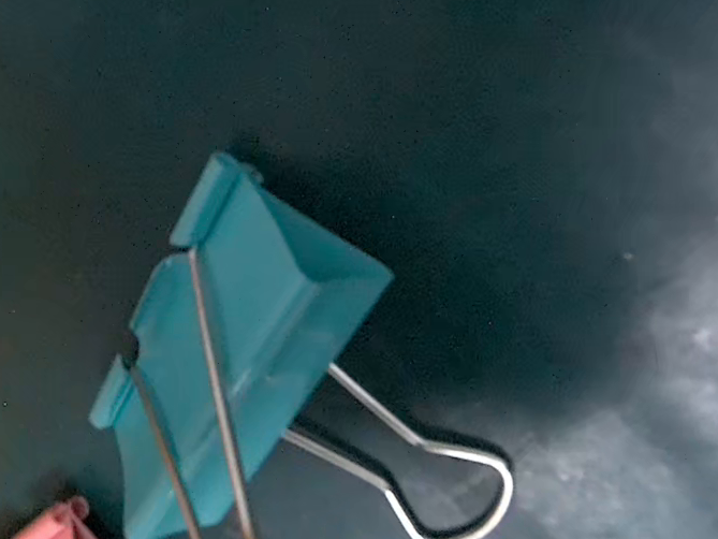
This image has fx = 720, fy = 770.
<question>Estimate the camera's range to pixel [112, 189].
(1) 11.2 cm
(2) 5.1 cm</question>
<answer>1</answer>
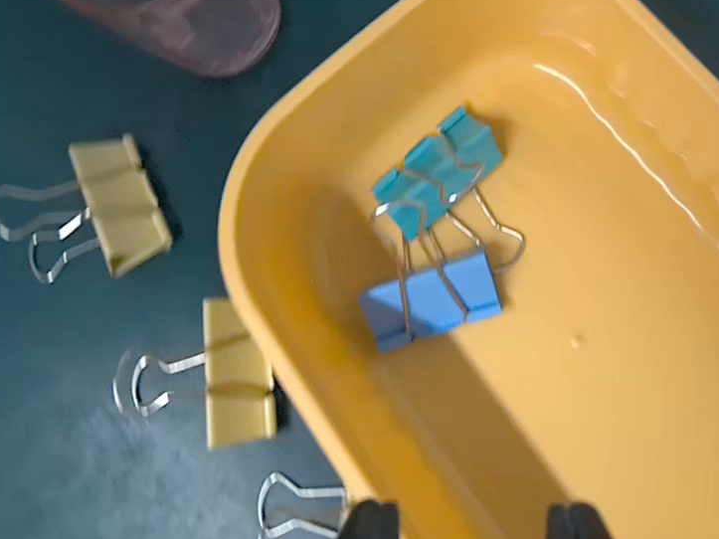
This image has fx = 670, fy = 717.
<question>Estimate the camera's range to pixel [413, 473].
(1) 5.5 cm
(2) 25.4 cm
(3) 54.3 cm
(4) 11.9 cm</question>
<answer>2</answer>
